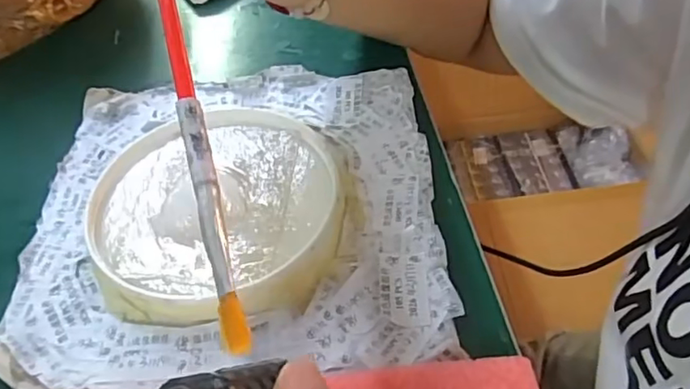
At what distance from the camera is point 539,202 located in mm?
788

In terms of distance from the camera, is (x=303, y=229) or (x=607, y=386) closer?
(x=303, y=229)

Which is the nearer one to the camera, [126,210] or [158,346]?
[158,346]

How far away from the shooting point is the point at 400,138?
313 millimetres

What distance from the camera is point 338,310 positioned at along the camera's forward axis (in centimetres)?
24.5

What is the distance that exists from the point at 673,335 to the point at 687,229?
0.195ft

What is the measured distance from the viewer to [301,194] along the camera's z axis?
0.915 feet

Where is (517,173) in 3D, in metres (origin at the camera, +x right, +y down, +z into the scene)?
(0.281, -0.035, 0.935)

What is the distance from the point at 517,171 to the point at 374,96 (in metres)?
0.655

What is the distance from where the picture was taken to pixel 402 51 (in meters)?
0.374

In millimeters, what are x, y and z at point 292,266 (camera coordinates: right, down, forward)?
(-22, 30, 244)

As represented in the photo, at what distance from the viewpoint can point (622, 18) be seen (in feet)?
0.993

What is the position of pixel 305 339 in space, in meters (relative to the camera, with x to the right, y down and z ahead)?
(-0.016, 0.060, 0.238)

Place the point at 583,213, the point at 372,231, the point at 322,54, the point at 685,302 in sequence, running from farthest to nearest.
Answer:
1. the point at 583,213
2. the point at 322,54
3. the point at 685,302
4. the point at 372,231

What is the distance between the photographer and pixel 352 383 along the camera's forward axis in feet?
0.699

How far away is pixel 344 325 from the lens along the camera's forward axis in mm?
240

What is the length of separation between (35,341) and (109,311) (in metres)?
0.032

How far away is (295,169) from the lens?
0.949 feet

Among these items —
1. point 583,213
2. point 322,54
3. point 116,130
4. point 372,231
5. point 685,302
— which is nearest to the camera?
point 372,231

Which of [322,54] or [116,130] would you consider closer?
[116,130]

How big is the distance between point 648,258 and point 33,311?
341mm

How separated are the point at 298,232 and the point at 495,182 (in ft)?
2.348

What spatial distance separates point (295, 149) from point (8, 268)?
149 millimetres
